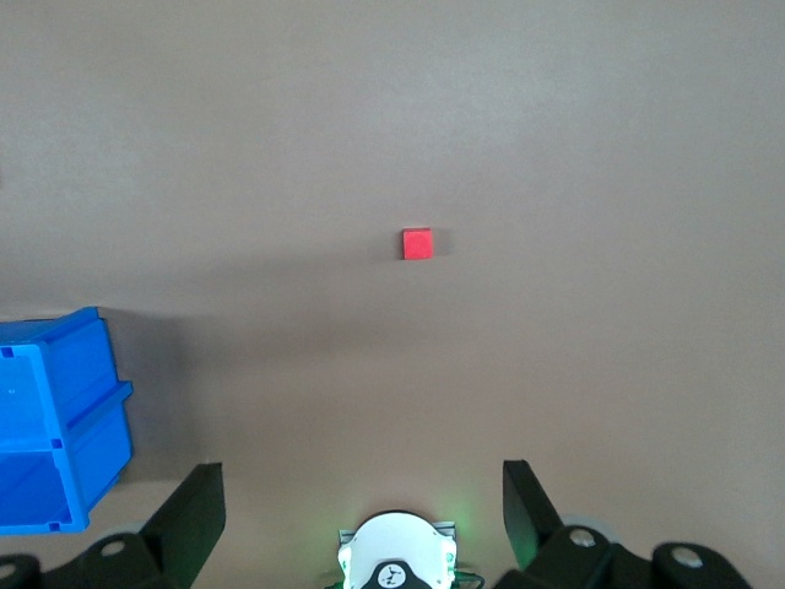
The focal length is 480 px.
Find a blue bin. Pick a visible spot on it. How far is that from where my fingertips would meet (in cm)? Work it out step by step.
Where the fingertips would meet: pixel (364, 469), depth: about 16.4 cm
Blue bin: pixel (64, 428), depth: about 55.6 cm
Ahead = object depth - fingertip depth = 55.6 - 16.4 = 39.2 cm
Right of the fingertips: about -38.1 cm
Down from the fingertips: about 9.7 cm
Total distance = sqrt(ahead^2 + right^2 + down^2) = sqrt(39.2^2 + (-38.1)^2 + 9.7^2) = 55.5 cm
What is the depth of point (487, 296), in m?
0.650
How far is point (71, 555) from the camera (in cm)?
78.3
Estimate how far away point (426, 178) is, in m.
0.611
